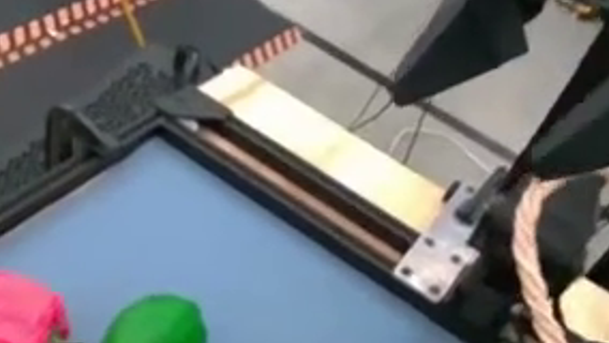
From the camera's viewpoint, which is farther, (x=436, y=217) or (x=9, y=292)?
(x=436, y=217)

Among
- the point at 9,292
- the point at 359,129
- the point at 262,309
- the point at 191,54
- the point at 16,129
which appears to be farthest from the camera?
the point at 359,129

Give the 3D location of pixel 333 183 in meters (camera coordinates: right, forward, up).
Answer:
(0.028, 0.717, -0.014)

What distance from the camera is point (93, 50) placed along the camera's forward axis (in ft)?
7.240

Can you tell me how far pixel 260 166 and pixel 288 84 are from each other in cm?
167.4

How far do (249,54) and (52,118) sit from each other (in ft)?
5.885

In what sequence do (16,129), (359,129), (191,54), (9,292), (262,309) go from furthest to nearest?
(359,129) > (16,129) > (191,54) > (262,309) > (9,292)

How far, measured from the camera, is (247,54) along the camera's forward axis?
243.5 centimetres

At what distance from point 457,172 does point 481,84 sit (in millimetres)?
599

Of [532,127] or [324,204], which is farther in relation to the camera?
[532,127]

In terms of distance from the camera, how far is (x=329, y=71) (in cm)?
249.9

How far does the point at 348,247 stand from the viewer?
2.166 ft

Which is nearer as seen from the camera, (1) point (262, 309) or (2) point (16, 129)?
(1) point (262, 309)

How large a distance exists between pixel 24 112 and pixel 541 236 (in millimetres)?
1671

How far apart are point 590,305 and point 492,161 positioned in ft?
5.509

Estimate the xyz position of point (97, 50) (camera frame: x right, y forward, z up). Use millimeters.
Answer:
(-656, 2214, 378)

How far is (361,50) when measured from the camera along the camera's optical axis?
8.764 ft

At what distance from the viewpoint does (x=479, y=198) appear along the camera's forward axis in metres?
0.738

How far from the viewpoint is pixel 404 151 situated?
2.256 metres

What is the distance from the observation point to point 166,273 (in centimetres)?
59.3

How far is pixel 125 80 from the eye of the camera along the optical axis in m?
1.233

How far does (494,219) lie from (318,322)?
174 mm

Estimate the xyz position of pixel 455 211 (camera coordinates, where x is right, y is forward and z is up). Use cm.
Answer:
(15.6, 73.2, -4.3)
